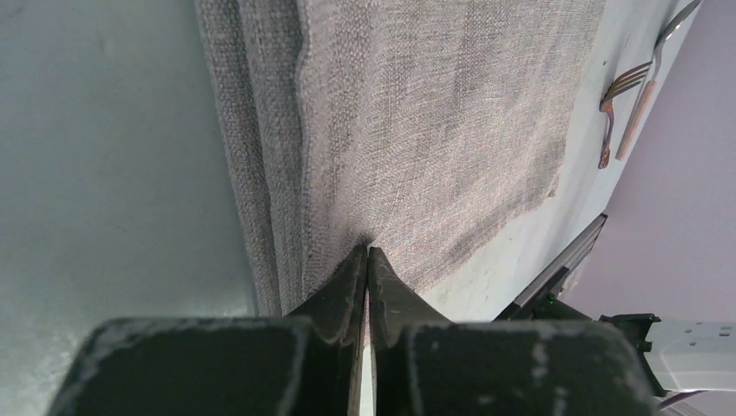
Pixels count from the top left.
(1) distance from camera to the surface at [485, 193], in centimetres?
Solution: It's about 21.4 centimetres away.
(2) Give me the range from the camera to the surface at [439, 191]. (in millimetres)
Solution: I'd say 174 millimetres.
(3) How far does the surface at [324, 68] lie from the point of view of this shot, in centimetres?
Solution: 9.5 centimetres from the camera.
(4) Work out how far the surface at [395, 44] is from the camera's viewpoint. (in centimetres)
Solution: Roughly 11.4 centimetres.
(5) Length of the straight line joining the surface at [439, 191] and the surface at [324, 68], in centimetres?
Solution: About 9.5 centimetres.
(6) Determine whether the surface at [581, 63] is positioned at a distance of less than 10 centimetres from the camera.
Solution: No
